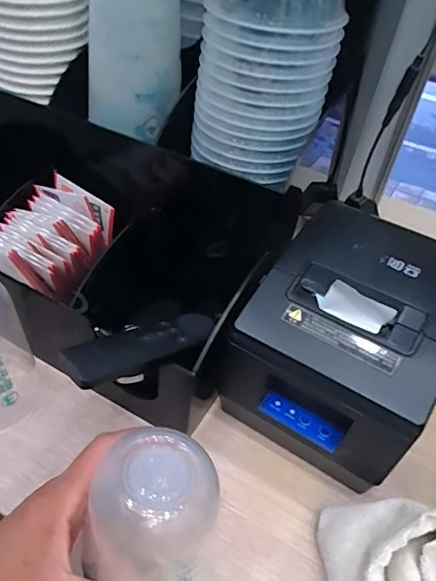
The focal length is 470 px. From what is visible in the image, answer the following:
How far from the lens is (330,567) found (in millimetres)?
284

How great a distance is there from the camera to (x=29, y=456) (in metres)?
0.333

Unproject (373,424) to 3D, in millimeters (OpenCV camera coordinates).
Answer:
(94, 82, 285)

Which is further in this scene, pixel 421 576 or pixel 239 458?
pixel 239 458

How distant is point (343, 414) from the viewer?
297mm

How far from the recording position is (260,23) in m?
0.282

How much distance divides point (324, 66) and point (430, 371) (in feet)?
0.640

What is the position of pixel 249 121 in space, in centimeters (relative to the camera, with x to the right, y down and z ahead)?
(2.0, -11.0, 31.2)

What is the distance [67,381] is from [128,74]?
0.804 ft

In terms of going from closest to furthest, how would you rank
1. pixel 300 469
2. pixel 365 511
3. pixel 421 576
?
pixel 421 576 < pixel 365 511 < pixel 300 469

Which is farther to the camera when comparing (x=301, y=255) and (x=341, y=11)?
(x=301, y=255)

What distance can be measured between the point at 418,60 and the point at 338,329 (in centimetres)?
26.5

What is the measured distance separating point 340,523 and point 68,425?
207mm

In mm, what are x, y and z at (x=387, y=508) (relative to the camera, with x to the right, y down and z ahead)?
(105, 136, 289)

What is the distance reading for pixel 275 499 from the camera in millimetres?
333

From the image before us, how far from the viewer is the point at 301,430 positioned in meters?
0.325

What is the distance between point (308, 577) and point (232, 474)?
0.266 ft

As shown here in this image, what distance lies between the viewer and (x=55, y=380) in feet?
1.254

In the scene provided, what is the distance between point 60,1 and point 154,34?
86 millimetres

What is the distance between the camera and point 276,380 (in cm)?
32.9

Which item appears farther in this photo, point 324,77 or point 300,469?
point 300,469

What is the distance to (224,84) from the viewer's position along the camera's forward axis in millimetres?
302

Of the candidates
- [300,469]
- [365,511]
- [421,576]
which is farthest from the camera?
[300,469]
